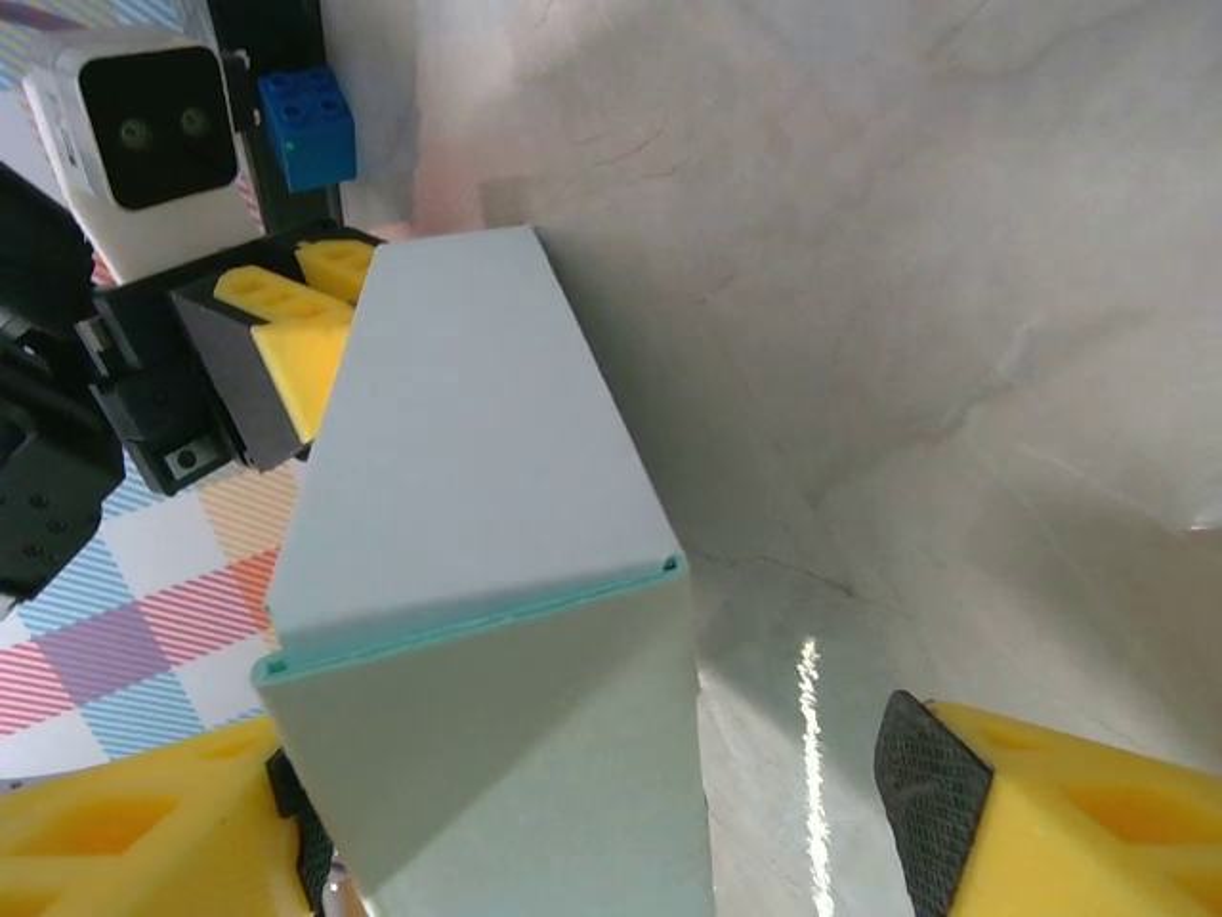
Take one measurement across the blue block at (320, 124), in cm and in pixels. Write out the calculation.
Real span ≈ 3.5 cm
Opposite edges: (271, 137), (351, 117)
Span in pixels = sqrt((351 - 271)^2 + (137 - 117)^2) = 82 px
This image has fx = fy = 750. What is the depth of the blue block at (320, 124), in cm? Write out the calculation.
Distance = focal length * real span / span in pixels = 750 * 3.5 / 82 = 32.0 cm
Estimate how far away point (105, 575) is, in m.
0.699
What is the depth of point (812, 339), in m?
0.116
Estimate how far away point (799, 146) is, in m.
0.105
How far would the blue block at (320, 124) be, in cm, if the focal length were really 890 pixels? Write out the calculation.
Distance = focal length * real span / span in pixels = 890 * 3.5 / 82 = 38.0 cm
